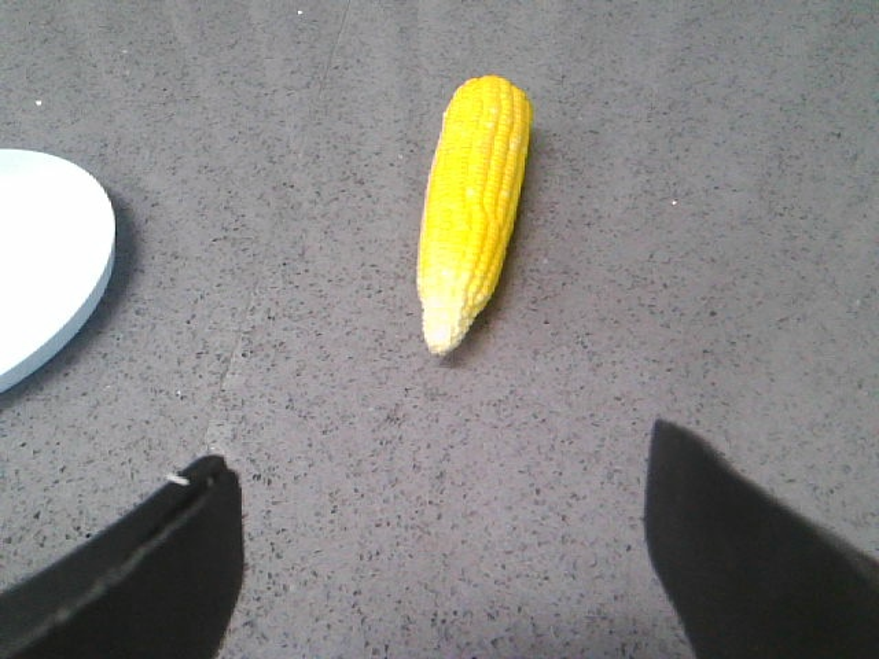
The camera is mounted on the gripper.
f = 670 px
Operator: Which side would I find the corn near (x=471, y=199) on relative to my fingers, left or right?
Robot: Right, I think.
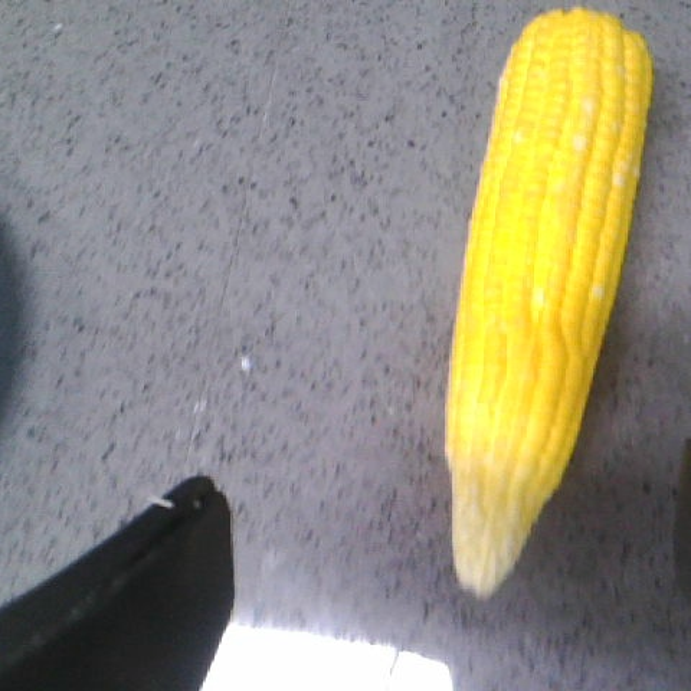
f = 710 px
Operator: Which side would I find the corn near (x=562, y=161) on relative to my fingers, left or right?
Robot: Right, I think.
